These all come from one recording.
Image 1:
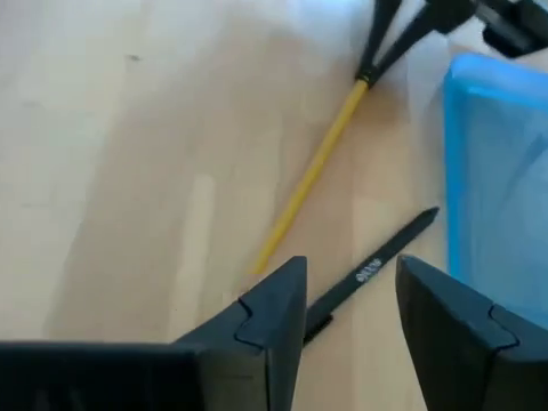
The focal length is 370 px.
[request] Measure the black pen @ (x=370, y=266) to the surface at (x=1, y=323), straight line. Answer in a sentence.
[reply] The real-world distance between the black pen @ (x=370, y=266) and the surface at (x=1, y=323) is approximately 173 mm.
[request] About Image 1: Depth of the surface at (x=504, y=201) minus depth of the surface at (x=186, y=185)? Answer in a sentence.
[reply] Taking the surface at (x=186, y=185) as the reference, the surface at (x=504, y=201) is farther away by 53 mm.
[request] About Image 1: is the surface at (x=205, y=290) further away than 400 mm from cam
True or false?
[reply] false
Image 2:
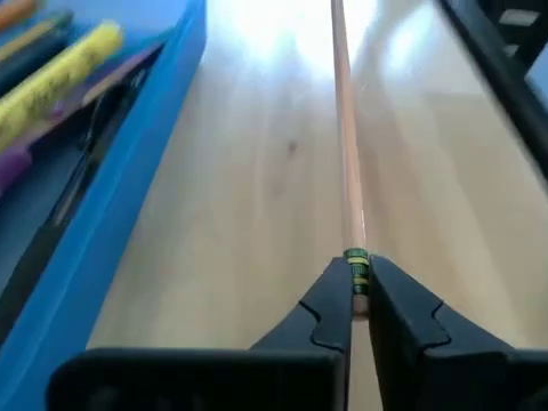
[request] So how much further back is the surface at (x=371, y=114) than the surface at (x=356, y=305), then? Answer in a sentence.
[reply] Depth-wise, the surface at (x=371, y=114) exceeds the surface at (x=356, y=305) by 108 mm.
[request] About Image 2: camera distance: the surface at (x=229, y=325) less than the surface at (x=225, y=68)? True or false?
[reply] true
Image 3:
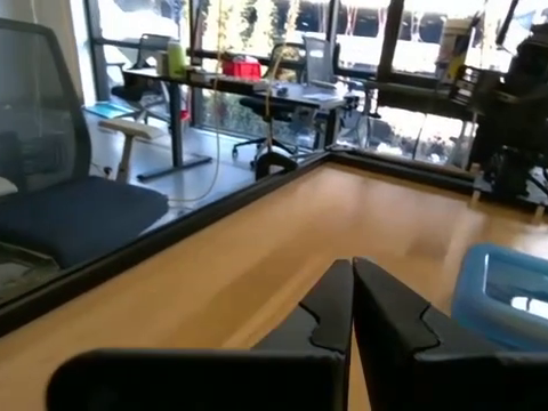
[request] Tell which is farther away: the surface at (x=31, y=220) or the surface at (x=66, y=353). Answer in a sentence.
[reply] Of the two, the surface at (x=31, y=220) and the surface at (x=66, y=353), the farther is the surface at (x=31, y=220).
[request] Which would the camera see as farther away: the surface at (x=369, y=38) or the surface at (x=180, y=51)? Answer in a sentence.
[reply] Between the surface at (x=369, y=38) and the surface at (x=180, y=51), the one lying at greater depth is the surface at (x=369, y=38).
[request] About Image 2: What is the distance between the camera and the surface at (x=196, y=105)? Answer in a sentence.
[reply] The surface at (x=196, y=105) appears at a camera distance of 192 mm.
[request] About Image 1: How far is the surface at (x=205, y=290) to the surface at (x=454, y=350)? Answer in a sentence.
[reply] The vector from the surface at (x=205, y=290) to the surface at (x=454, y=350) has a length of 134 mm.
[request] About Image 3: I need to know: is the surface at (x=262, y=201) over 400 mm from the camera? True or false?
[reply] true
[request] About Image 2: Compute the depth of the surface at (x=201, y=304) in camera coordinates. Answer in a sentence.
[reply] The photo places the surface at (x=201, y=304) at a depth of 124 mm.
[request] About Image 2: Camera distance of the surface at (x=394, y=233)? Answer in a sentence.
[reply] The surface at (x=394, y=233) lies at roughly 143 mm from the camera.
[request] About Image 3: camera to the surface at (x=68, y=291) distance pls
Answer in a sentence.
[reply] The camera sees the surface at (x=68, y=291) at a depth of 343 mm.
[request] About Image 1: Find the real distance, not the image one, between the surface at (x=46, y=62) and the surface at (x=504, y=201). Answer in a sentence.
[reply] The direct distance between the surface at (x=46, y=62) and the surface at (x=504, y=201) works out to 303 mm.
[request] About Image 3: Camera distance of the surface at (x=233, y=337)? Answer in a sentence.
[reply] Seen from the camera, the surface at (x=233, y=337) lies at a depth of 308 mm.
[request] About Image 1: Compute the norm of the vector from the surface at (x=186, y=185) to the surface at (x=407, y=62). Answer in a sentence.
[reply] distance from the surface at (x=186, y=185) to the surface at (x=407, y=62) is roughly 205 mm
